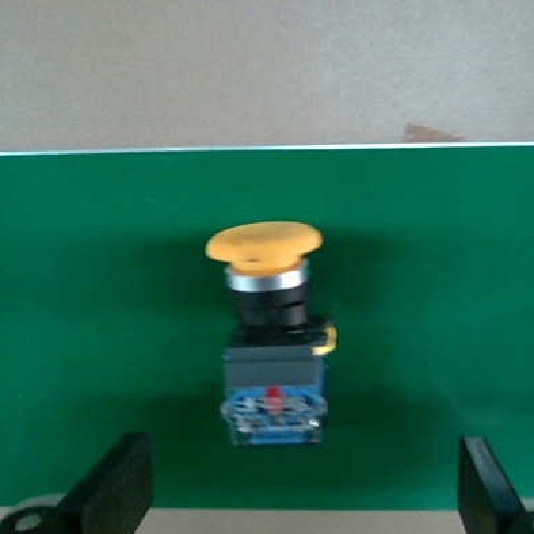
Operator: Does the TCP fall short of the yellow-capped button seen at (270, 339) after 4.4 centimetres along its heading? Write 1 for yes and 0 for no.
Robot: 0
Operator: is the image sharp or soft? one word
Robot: Soft
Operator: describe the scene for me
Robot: A push button switch with a yellow mushroom cap, a silver collar and a black, grey and blue body lies on a green surface. Two dark gripper fingers show at the bottom corners, and a plain greyish-beige surface is visible beyond the green one.
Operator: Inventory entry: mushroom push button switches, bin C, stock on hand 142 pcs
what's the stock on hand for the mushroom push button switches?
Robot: Stock on hand is 142 pcs.
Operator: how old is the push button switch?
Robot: Can't tell its age from the photo.
